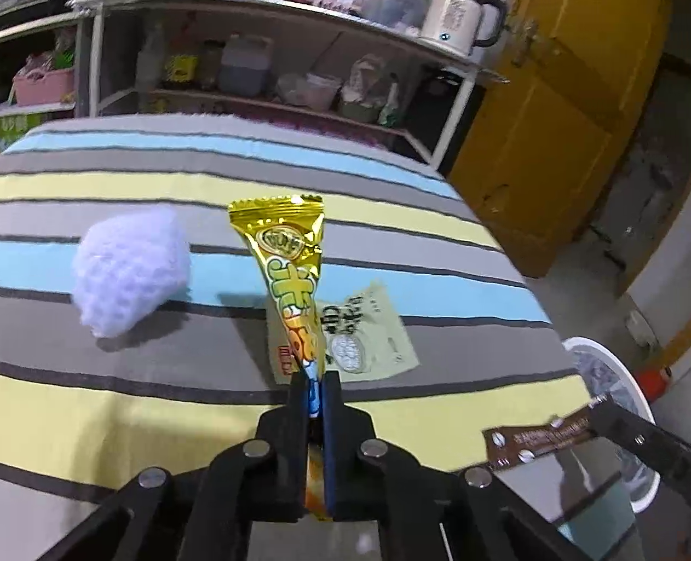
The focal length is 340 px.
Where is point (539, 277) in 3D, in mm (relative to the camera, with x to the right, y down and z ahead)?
(1005, -26, 1540)

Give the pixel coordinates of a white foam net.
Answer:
(132,271)

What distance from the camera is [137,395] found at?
122mm

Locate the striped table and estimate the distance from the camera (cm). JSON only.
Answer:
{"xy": [44, 400], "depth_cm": 9.7}

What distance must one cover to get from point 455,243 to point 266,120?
94.4 cm

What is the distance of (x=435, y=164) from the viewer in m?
0.94

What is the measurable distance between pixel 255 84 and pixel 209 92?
15.9 cm

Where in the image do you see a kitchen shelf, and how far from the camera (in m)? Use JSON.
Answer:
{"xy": [263, 55], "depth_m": 0.886}

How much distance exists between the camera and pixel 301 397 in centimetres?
9.6

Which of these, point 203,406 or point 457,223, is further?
point 457,223

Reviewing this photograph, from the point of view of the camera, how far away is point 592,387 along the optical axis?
0.38 m

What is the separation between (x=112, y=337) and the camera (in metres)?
0.14

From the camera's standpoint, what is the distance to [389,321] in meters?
0.19

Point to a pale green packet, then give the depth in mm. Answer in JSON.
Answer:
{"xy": [367, 334], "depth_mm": 192}

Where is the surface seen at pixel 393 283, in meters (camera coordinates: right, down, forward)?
(0.034, 0.002, 0.240)

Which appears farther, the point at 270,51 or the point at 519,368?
the point at 270,51

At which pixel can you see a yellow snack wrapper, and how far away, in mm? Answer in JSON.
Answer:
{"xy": [288, 258], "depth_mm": 115}

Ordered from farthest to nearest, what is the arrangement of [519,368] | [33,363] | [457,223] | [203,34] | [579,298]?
[579,298] → [203,34] → [457,223] → [519,368] → [33,363]

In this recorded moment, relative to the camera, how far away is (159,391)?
12.8 centimetres

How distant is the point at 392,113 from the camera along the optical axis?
109.3cm

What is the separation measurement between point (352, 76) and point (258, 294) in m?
1.01

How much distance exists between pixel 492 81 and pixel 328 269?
1.00 meters
